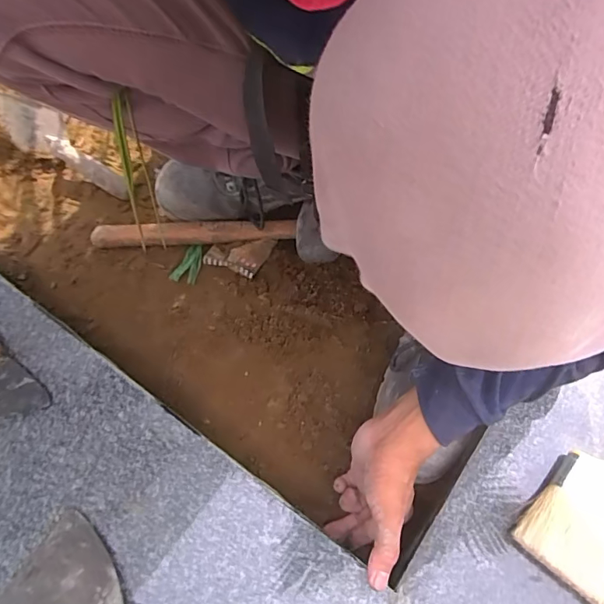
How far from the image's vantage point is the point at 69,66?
0.999 ft

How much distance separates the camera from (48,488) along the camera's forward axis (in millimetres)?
417

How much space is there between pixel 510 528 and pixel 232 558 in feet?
0.778

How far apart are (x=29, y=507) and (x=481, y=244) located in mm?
459

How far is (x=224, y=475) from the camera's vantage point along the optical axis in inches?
15.86

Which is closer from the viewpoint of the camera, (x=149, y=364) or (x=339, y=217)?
(x=339, y=217)

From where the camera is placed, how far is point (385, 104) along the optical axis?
10.5 centimetres

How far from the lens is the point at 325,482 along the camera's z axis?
0.476 metres

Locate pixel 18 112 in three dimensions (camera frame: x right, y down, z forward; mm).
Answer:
(-416, -276, 749)

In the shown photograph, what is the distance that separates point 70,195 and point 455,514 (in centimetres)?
67.9

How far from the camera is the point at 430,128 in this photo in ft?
0.335

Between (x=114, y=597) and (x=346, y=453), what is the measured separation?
0.243m

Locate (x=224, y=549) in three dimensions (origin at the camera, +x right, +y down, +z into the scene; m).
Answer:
(-0.065, 0.211, 0.374)

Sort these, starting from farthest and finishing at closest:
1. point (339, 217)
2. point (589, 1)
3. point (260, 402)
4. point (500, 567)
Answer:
point (260, 402) > point (500, 567) > point (339, 217) > point (589, 1)

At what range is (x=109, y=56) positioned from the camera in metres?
0.309

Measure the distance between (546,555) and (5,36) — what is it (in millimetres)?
488

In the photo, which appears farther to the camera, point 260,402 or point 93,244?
point 93,244

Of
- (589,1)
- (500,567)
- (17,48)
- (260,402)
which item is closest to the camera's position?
(589,1)

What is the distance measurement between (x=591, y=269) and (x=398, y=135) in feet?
0.182

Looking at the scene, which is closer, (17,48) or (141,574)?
(17,48)

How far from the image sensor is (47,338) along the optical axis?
49.3cm

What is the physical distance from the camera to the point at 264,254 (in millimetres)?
614

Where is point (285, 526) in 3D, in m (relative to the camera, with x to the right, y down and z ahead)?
(-0.014, 0.194, 0.377)
